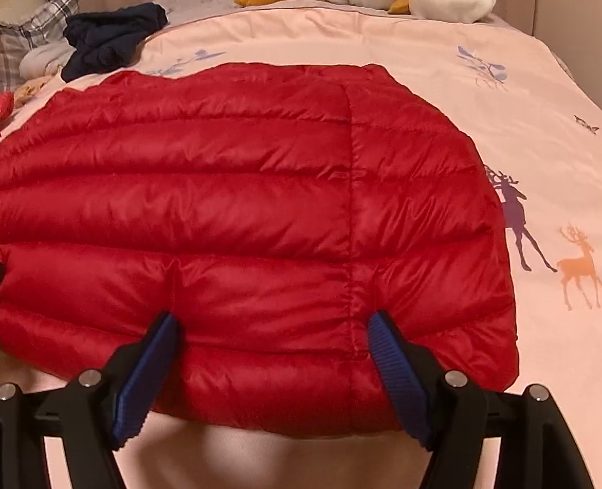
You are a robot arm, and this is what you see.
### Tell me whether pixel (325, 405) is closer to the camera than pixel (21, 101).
Yes.

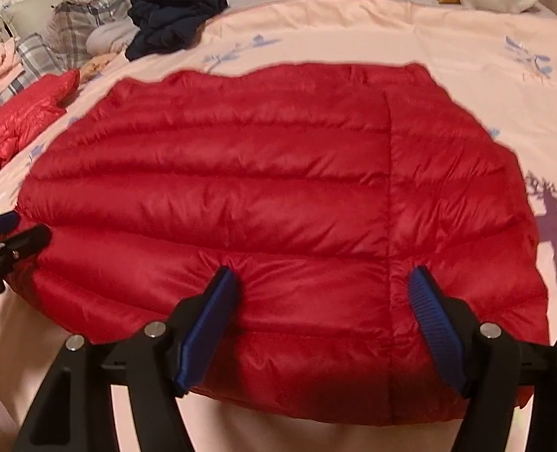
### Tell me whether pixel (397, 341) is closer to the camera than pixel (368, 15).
Yes.

